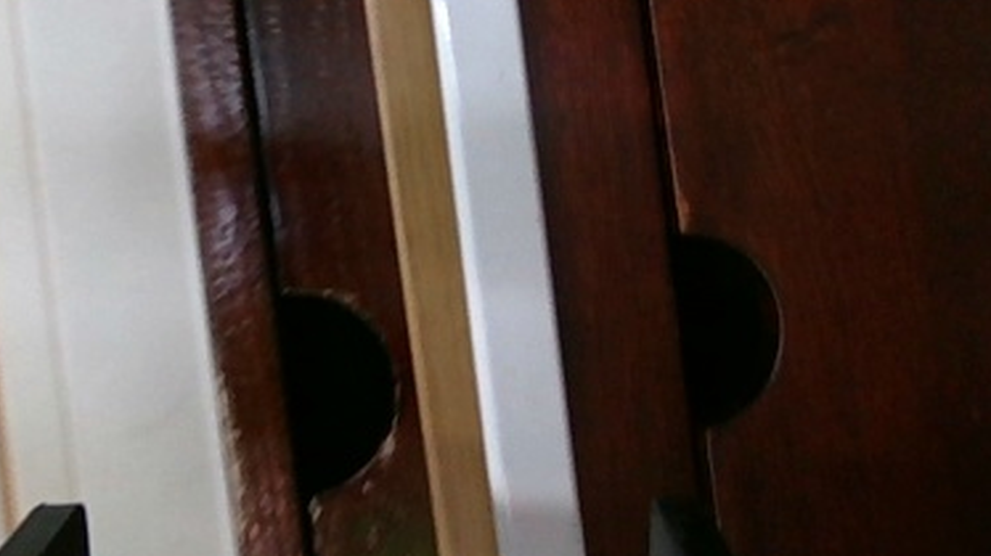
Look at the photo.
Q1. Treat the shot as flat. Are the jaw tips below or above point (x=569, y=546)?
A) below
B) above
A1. B

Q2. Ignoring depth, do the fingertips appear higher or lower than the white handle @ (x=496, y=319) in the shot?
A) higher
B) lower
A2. B

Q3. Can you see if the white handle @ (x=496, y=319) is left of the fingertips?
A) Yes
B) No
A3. B

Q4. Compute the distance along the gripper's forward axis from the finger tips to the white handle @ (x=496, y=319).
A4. 0.013 m.

